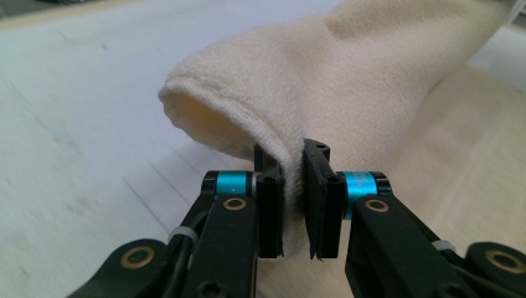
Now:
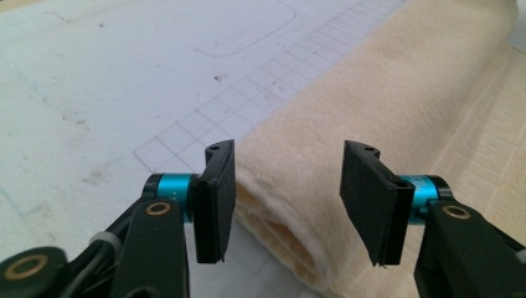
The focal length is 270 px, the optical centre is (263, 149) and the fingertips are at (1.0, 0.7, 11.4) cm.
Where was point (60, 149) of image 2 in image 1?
[46, 172]
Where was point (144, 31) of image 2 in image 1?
[148, 56]
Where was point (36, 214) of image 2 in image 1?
[10, 245]
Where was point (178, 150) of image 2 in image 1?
[170, 178]
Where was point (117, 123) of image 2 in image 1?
[109, 147]
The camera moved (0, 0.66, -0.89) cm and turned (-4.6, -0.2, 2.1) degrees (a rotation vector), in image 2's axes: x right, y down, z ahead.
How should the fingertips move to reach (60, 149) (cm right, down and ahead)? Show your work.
Match in image 1: (46, 172)
Lens distortion: small, but the point shifts too little to triangulate reliably
Depth by eye ~ 19.0 cm
Right of the camera = (x - centre x) * depth / focal length = (60 - 263) * 19.0 / 270 = -14.3 cm
Down from the camera = (y - centre y) * depth / focal length = (149 - 149) * 19.0 / 270 = 0.0 cm
Offset = (right, down, depth) - fingertips = (-14.3, 0.0, 19.0) - (1.0, 0.7, 11.4) = (-15.3, -0.7, 7.6) cm
Between the fingers? no
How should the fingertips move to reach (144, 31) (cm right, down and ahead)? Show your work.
Match in image 1: (148, 56)
Lens distortion: small
With the camera's turn undone = (148, 56) rotated by (4.6, 0.2, -2.1) degrees = (142, 36)
Disparity in y = 36 - 31 = 5 px, too small to triangulate
Depth by eye ~ 28.6 cm
Right of the camera = (x - centre x) * depth / focal length = (144 - 263) * 28.6 / 270 = -12.6 cm
Down from the camera = (y - centre y) * depth / focal length = (31 - 149) * 28.6 / 270 = -12.5 cm
Offset = (right, down, depth) - fingertips = (-12.6, -12.5, 28.6) - (1.0, 0.7, 11.4) = (-13.6, -13.2, 17.2) cm
Between the fingers? no
